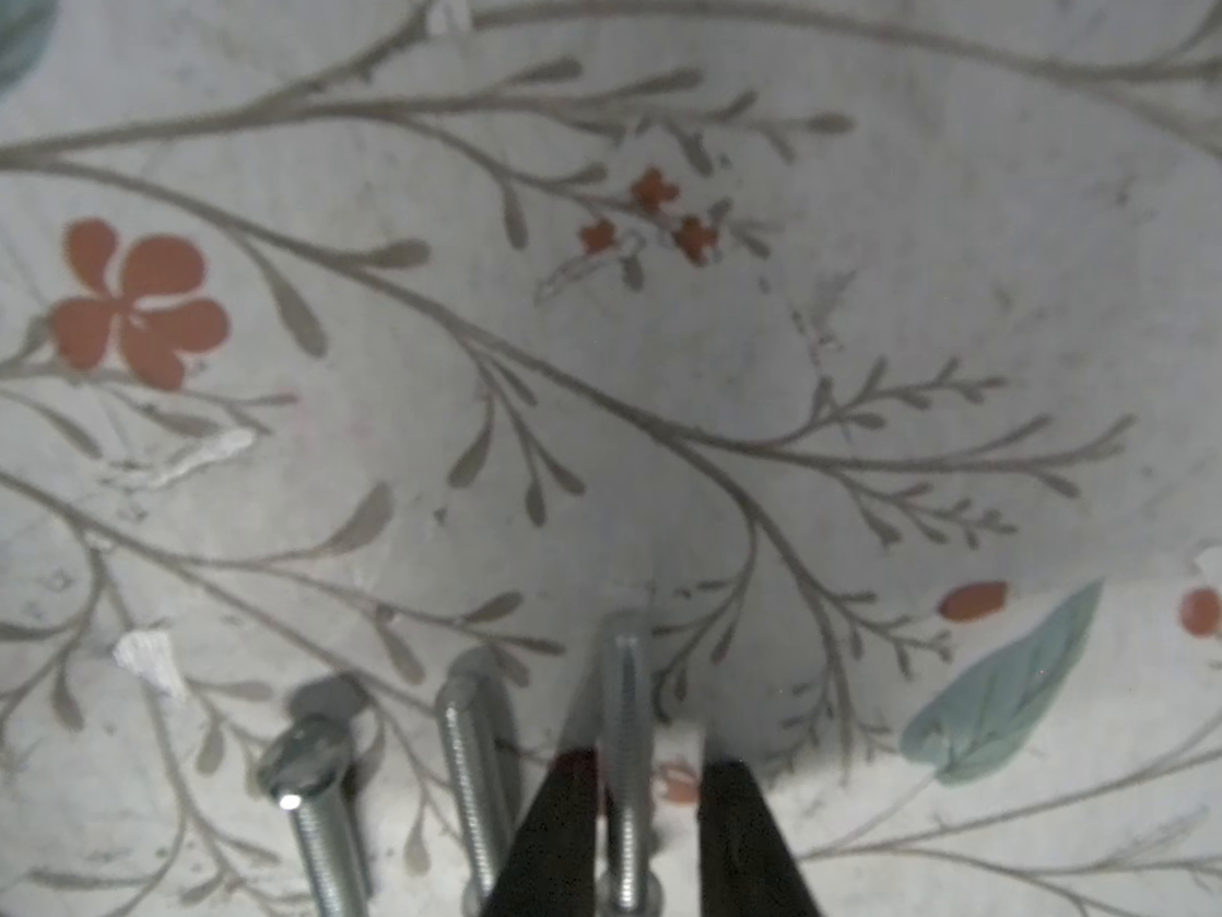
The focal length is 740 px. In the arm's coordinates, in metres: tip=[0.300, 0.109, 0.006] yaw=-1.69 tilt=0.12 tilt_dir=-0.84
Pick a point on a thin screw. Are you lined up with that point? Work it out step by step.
Thin screw: at (465, 725)
Where the gripper would land: (660, 800)
Error right in the image ≈ -0.025 m
Error up in the image ≈ 0.013 m
Image right, in the arm's axes = (cos(yaw), sin(yaw)) = (cos(-1.69), sin(-1.69)) = (-0.119, -0.993)
Image up, in the arm's axes = (-sin(yaw), cos(yaw)) = (0.993, -0.119)
Move = error right * image right + error up * image up = -0.025 * (-0.119, -0.993) + 0.013 * (0.993, -0.119) = (0.016, 0.023) m
New position = tip + move = (0.300, 0.109) + (0.016, 0.023) = (0.316, 0.132) m
Distance to move = sqrt(0.016^2 + 0.023^2) = 0.028 m
Lined up (within 0.02 m)? 0.028 >= 0.02, so no
